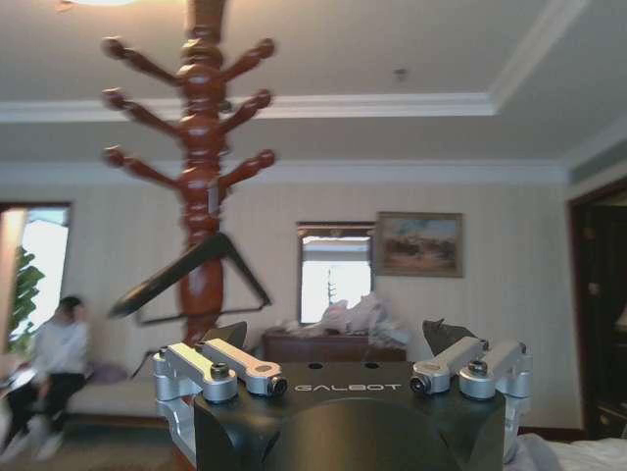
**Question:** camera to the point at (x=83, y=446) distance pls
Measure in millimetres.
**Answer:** It's roughly 2908 mm from the lens.

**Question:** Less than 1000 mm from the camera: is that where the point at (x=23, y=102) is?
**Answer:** nope

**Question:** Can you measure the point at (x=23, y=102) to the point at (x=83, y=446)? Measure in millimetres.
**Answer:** 2676 mm or so.

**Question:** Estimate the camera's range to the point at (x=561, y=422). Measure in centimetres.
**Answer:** Estimated at 334.1 cm.

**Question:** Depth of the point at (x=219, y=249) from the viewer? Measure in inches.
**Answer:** Approximately 24.6 in.

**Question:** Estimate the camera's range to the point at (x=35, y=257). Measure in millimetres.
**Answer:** 4109 mm or so.

